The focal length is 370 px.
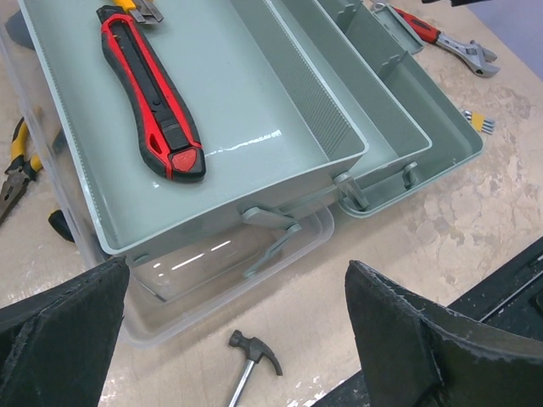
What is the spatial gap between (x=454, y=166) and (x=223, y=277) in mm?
284

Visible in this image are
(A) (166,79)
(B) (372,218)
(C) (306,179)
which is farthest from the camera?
(B) (372,218)

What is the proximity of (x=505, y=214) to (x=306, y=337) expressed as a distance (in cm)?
35.6

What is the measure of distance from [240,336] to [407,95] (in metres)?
0.373

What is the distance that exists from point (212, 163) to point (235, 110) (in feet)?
0.161

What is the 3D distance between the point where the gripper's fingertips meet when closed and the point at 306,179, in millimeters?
101

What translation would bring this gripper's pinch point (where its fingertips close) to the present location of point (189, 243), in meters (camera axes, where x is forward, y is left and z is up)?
(0.075, 0.037, 0.001)

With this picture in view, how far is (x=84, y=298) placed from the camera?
4.08 inches

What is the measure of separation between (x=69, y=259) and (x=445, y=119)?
0.473 meters

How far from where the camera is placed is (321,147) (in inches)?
10.86

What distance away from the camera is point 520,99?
26.01 inches

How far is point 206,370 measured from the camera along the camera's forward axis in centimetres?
37.0

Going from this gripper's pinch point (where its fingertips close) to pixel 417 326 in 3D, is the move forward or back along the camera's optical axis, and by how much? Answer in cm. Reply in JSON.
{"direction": "back", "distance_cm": 6.2}

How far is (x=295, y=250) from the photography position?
33.8 centimetres

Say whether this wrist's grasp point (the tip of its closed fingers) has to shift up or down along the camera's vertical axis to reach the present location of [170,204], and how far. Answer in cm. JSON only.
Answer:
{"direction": "up", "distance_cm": 2.5}

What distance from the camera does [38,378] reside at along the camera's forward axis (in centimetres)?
8.1

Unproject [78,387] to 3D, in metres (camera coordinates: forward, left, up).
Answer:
(0.101, 0.055, -0.053)

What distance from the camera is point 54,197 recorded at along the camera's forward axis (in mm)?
413

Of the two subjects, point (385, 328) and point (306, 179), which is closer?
point (385, 328)

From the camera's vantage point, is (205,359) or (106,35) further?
(205,359)

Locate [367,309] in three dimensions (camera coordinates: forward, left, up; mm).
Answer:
(120, -31, -35)

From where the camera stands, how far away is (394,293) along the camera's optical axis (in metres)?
0.105

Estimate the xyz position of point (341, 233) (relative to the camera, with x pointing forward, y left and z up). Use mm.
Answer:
(472, -89, -39)

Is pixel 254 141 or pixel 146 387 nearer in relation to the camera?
pixel 254 141

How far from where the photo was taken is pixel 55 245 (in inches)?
15.42

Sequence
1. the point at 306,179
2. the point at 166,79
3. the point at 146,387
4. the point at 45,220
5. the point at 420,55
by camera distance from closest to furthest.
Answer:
the point at 306,179 → the point at 166,79 → the point at 146,387 → the point at 45,220 → the point at 420,55

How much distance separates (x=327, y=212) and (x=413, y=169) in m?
0.091
